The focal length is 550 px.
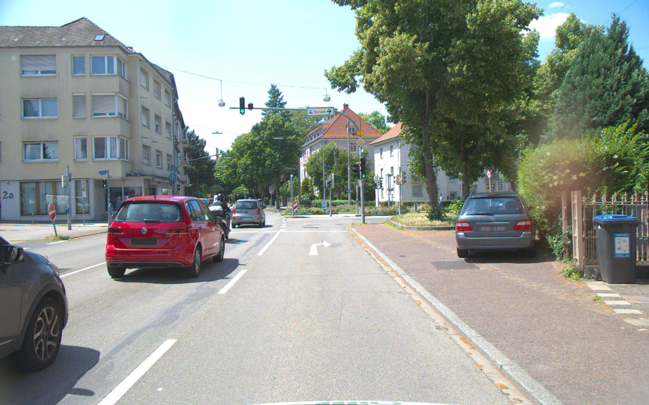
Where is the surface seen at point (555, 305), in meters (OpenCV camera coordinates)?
(3.03, 1.36, 7.31)

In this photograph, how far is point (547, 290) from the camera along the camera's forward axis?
8.51 metres

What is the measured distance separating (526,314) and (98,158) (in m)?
41.1

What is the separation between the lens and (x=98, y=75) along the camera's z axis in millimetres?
40093

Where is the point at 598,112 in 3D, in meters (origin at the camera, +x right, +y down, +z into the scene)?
(7.40, -2.29, 15.06)

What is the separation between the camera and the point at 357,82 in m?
24.0

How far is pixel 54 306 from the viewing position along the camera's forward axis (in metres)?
5.04

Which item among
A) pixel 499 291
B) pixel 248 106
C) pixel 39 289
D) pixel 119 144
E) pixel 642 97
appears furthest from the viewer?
pixel 119 144

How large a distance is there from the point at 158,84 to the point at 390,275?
4349 cm

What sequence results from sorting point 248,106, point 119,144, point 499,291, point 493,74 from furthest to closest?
point 119,144 → point 248,106 → point 493,74 → point 499,291

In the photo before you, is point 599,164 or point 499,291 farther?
point 599,164

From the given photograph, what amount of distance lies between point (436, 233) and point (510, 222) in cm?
824

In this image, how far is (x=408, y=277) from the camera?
10.6m

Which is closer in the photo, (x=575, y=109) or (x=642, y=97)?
(x=642, y=97)

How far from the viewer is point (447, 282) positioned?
382 inches

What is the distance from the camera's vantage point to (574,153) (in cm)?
1212

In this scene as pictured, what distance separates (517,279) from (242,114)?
21.4 metres

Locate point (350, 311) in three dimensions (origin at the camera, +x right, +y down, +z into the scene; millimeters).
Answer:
(293, 1497, 7613)

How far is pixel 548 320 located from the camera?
651cm

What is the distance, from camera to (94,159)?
3985 centimetres

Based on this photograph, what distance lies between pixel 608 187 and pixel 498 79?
10.7 meters

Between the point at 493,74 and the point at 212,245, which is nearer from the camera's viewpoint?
the point at 212,245

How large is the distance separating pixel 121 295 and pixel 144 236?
1540mm
